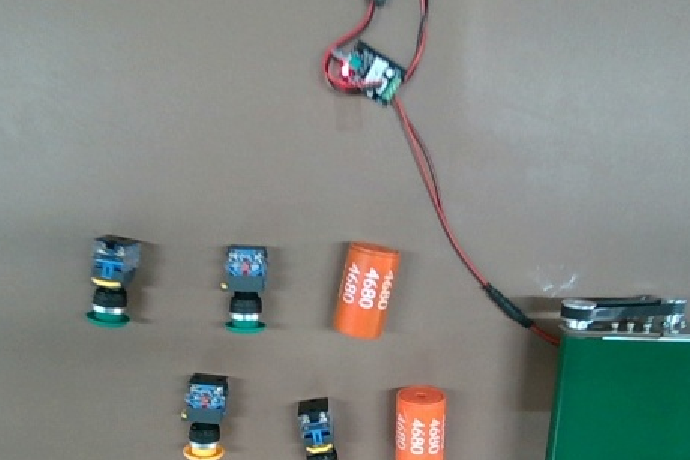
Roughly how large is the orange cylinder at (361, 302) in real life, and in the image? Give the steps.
Actual span ≈ 8.3 cm
Edges: (354, 336), (376, 244)
Span in pixels = √((376 - 354)² + (336 - 244)²) = 95 px
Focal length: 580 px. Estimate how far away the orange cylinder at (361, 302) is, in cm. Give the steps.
Distance = focal length × actual span / span in pixels = 580 × 8.3 / 95 = 50.7 cm
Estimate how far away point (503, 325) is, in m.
0.560
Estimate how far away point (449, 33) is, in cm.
49.6
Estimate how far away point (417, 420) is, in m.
0.533
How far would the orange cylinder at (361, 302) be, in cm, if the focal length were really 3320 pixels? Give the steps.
Distance = focal length × actual span / span in pixels = 3320 × 8.3 / 95 = 290.1 cm
